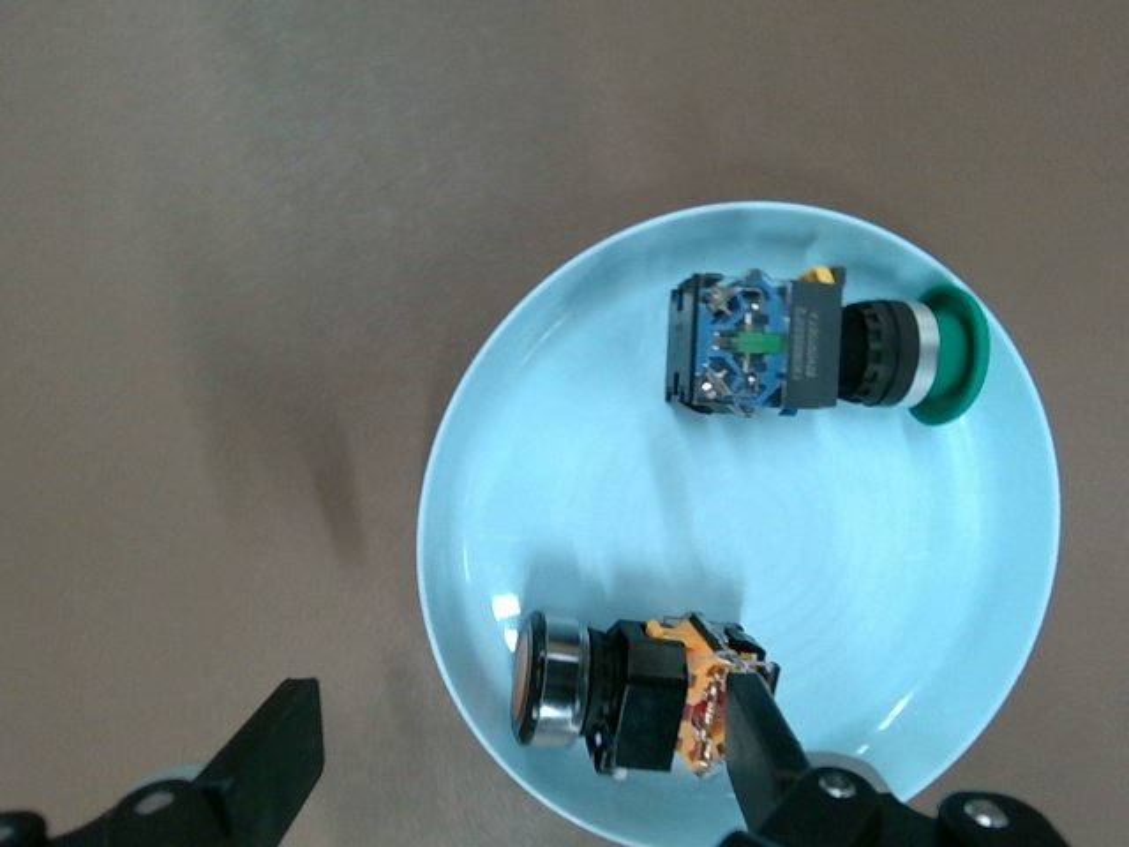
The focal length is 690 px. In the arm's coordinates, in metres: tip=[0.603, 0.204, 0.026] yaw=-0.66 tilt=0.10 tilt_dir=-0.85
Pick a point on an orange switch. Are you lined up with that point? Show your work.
Orange switch: at (623, 697)
Spot straight below the gripper: (525, 668)
Error right in the picture ≈ 0.025 m
Error up in the picture ≈ -0.007 m
Picture right, in the arm's axes = (cos(yaw), sin(yaw)) = (cos(-0.66), sin(-0.66)) = (0.790, -0.613)
Picture up, in the arm's axes = (-sin(yaw), cos(yaw)) = (0.613, 0.790)
Move = error right × picture right + error up × picture up = 0.025 × (0.790, -0.613) + (-0.007) × (0.613, 0.790) = (0.015, -0.021) m
New position = tip + move = (0.603, 0.204) + (0.015, -0.021) = (0.618, 0.183) m
Length of the move = √(0.015² + (-0.021)²) = 0.026 m
Lined up (within 0.02 m)? 0.026 ≥ 0.02, so no
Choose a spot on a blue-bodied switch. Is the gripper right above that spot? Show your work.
Blue-bodied switch: at (805, 344)
Spot straight below the gripper: (525, 668)
Error right in the picture ≈ 0.071 m
Error up in the picture ≈ 0.082 m
Picture right, in the arm's axes = (cos(yaw), sin(yaw)) = (cos(-0.66), sin(-0.66)) = (0.790, -0.613)
Picture up, in the arm's axes = (-sin(yaw), cos(yaw)) = (0.613, 0.790)
Move = error right × picture right + error up × picture up = 0.071 × (0.790, -0.613) + 0.082 × (0.613, 0.790) = (0.106, 0.021) m
New position = tip + move = (0.603, 0.204) + (0.106, 0.021) = (0.709, 0.225) m
Length of the move = √(0.106² + 0.021²) = 0.108 m
Lined up (within 0.02 m)? 0.108 ≥ 0.02, so no
